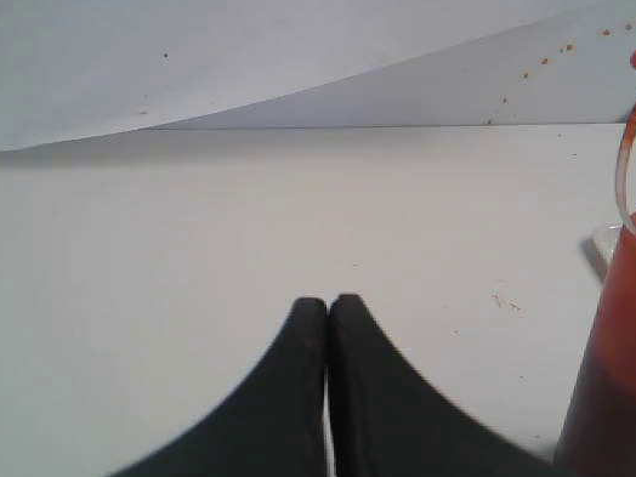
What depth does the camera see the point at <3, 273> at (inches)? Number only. 17.7
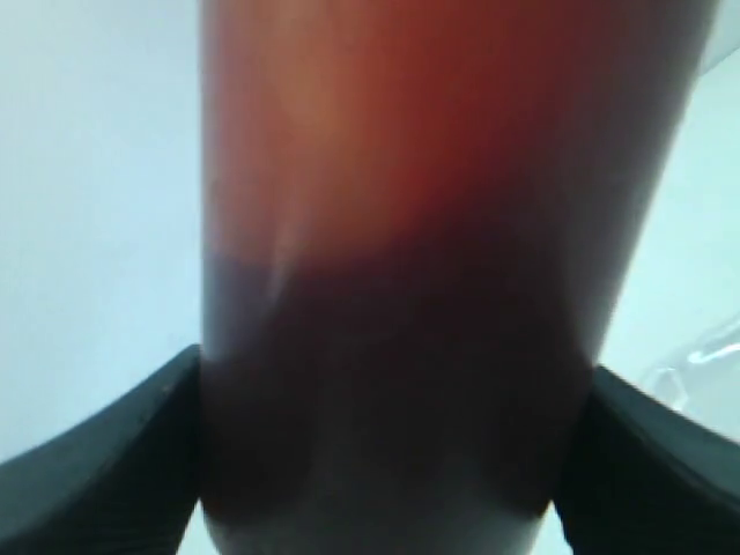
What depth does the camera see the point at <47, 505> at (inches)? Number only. 2.5
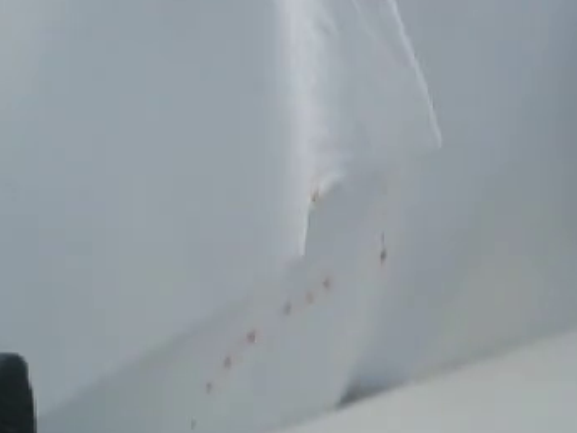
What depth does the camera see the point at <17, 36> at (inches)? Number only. 21.3
